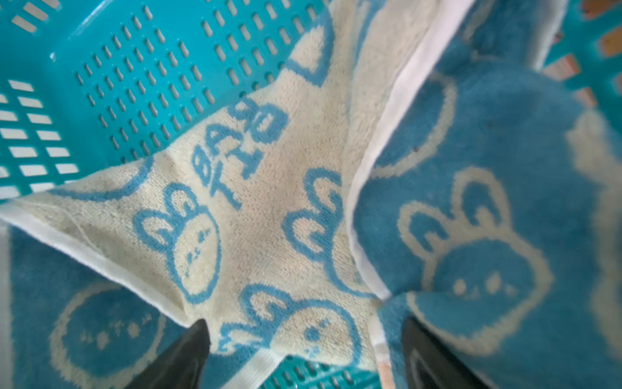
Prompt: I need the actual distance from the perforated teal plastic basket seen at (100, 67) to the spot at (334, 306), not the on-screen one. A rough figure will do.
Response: Best guess: 20 cm.

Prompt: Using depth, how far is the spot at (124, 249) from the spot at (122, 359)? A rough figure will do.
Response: roughly 5 cm

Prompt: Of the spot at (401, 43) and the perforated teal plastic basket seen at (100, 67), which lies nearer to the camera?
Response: That would be the spot at (401, 43).

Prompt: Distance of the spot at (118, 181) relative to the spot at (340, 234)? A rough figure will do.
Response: Estimated: 12 cm.

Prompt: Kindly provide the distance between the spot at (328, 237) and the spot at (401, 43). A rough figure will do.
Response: That's roughly 7 cm.

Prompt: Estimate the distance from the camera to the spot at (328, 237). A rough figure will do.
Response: 10 cm, roughly.

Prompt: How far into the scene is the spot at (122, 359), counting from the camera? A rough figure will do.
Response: The camera is 11 cm from the spot at (122, 359).

